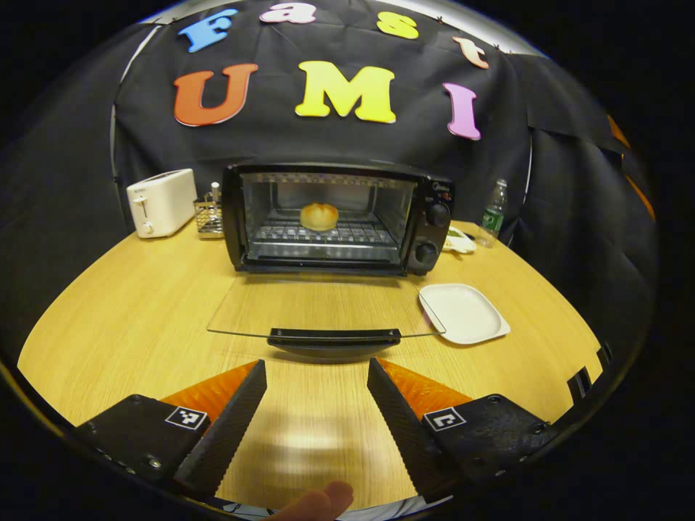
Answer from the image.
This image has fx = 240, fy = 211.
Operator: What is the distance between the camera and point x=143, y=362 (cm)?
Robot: 16.0 cm
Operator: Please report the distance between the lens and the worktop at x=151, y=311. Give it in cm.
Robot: 23.4 cm
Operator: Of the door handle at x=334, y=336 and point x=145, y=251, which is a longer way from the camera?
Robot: point x=145, y=251
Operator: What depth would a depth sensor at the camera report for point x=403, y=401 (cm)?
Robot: 9.1 cm
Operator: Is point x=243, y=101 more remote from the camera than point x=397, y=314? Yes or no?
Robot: yes
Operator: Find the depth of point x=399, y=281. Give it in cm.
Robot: 37.3 cm
